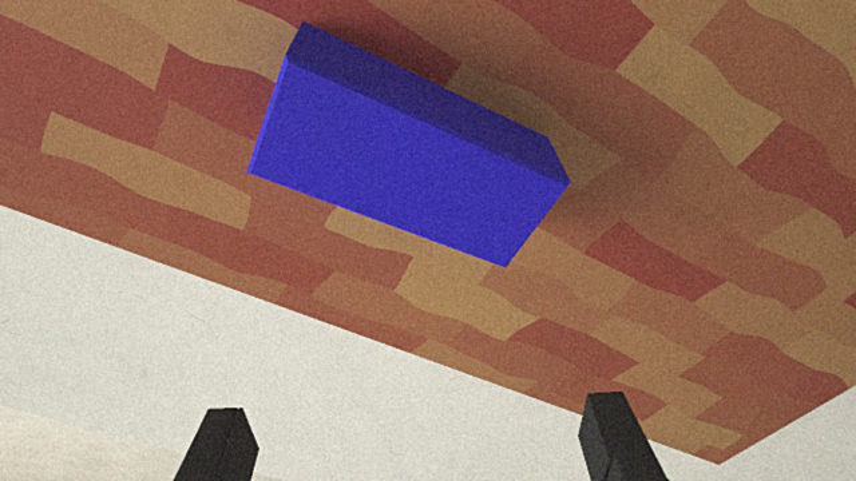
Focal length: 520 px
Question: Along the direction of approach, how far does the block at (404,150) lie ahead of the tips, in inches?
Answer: 2.3in

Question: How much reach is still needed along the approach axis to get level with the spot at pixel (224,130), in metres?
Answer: 0.088m

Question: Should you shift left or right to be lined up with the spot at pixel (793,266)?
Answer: right

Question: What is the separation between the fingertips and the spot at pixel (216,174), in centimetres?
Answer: 11.3cm

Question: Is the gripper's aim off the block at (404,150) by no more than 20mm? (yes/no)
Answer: no

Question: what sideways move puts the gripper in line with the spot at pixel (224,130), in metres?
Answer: 0.062m to the left

